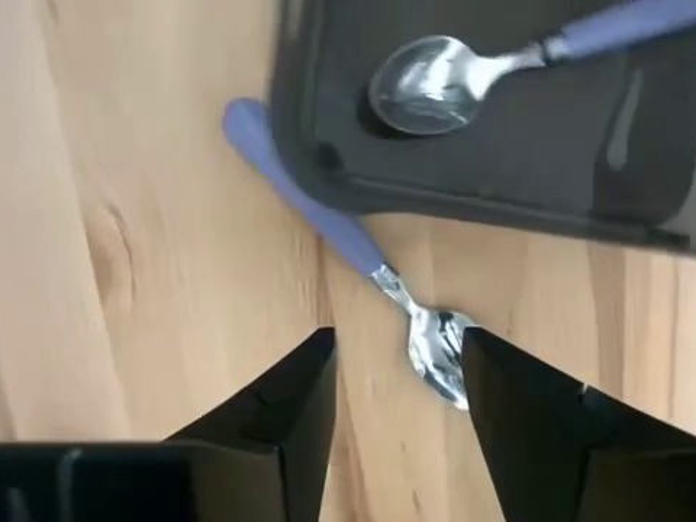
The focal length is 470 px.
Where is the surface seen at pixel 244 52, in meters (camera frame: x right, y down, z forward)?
(-0.040, -0.080, 0.181)

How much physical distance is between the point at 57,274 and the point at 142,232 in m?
0.037

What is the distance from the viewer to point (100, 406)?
0.655 feet

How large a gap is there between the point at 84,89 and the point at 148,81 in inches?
0.90

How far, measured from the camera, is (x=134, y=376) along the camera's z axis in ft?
0.652

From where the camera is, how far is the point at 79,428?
200 millimetres

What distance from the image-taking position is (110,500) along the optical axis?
37 mm

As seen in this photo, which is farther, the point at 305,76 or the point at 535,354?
the point at 535,354

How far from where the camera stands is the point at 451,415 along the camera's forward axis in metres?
0.219

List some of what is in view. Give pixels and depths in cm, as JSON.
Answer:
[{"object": "pale bluish handle", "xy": [335, 238], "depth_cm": 19.3}, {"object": "dark grey tray", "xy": [511, 160], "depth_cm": 19.7}]

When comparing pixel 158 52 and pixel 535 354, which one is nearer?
pixel 158 52

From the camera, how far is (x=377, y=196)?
19.5 cm

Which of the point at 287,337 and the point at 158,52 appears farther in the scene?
the point at 287,337

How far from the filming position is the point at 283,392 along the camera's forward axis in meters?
0.073

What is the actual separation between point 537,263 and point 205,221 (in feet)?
0.477

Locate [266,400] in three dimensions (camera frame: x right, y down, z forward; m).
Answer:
(-0.012, 0.021, 0.070)

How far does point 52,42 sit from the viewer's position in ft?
0.565

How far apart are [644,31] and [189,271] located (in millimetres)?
210
